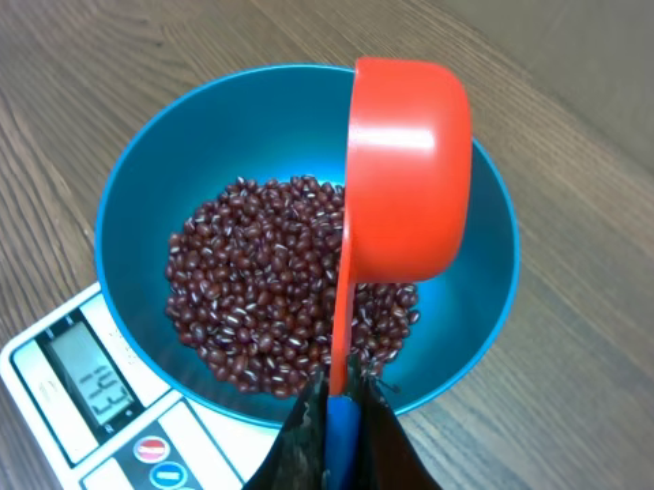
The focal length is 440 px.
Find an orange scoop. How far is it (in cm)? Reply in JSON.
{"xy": [408, 151], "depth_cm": 9.9}
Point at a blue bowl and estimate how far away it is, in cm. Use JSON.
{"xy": [254, 127], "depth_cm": 23.0}
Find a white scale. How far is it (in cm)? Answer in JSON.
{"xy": [127, 436], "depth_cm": 20.6}
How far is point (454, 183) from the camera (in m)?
0.10
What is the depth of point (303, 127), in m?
0.24
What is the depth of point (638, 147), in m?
0.36
